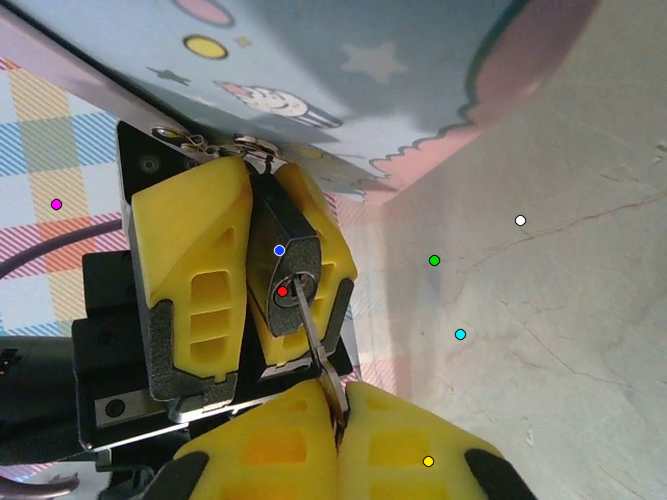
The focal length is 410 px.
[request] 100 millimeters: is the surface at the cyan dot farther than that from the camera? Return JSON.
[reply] {"answer": true}
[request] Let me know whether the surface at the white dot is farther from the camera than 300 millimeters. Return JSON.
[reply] {"answer": false}
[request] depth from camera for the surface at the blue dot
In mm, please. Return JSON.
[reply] {"answer_mm": 92}
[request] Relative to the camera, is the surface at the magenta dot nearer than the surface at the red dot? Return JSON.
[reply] {"answer": false}
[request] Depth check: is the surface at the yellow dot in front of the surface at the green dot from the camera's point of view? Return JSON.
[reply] {"answer": true}
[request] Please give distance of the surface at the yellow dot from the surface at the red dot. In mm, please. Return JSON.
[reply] {"answer_mm": 50}
